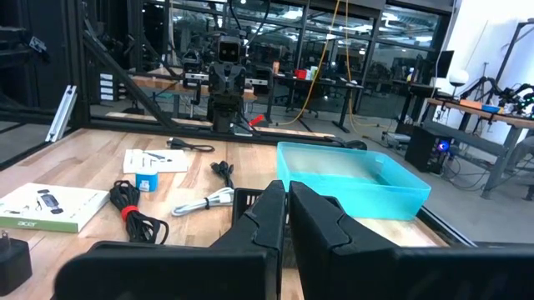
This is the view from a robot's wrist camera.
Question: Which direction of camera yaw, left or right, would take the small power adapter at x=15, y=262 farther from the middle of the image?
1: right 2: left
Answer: 1

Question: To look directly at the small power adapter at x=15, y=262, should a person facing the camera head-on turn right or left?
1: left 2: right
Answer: 2

